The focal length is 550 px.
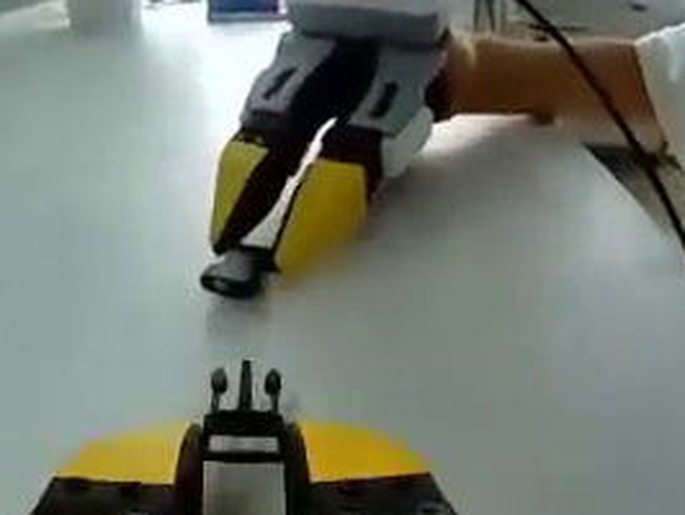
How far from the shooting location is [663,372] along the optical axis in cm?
17.5

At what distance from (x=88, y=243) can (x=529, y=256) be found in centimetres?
20.2

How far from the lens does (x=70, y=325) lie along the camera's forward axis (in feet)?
0.599

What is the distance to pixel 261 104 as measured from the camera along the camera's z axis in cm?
24.8

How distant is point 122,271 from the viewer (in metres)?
0.216

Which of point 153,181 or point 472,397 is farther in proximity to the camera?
point 153,181

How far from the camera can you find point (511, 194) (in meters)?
0.298

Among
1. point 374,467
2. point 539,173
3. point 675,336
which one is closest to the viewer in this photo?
point 374,467

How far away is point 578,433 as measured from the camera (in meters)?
0.155

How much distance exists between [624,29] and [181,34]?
2.046 m

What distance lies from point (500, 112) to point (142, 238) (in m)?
0.251

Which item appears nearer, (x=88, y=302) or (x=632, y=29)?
(x=88, y=302)

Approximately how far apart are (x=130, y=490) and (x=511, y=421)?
11.8 cm

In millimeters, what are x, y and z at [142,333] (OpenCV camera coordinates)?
(-70, 29, 185)

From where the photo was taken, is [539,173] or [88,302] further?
[539,173]

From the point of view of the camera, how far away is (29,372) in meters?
0.159

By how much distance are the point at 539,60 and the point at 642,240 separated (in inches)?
5.89

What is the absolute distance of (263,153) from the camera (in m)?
0.228

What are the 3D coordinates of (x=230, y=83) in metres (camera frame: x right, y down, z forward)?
(-0.103, -0.162, 0.486)

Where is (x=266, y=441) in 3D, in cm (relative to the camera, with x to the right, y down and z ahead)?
(-1.7, 4.7, 13.2)

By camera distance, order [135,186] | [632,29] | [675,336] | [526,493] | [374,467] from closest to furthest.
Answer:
[374,467]
[526,493]
[675,336]
[135,186]
[632,29]

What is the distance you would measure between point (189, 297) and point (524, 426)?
130 mm

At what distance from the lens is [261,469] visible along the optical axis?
14.0 centimetres
